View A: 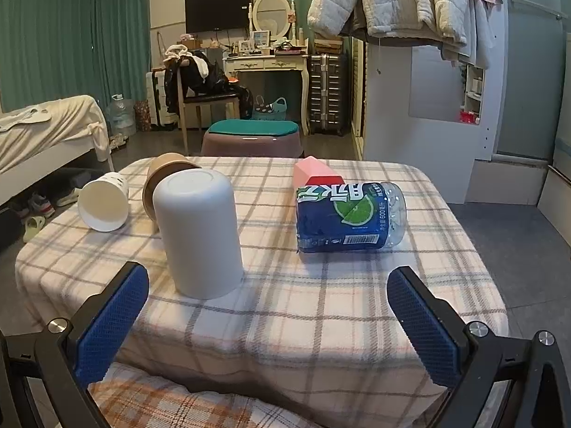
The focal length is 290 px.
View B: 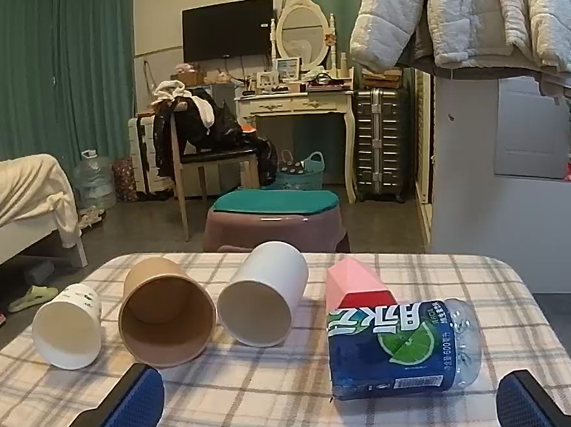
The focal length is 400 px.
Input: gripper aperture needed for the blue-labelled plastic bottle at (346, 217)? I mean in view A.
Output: Roughly 0.068 m
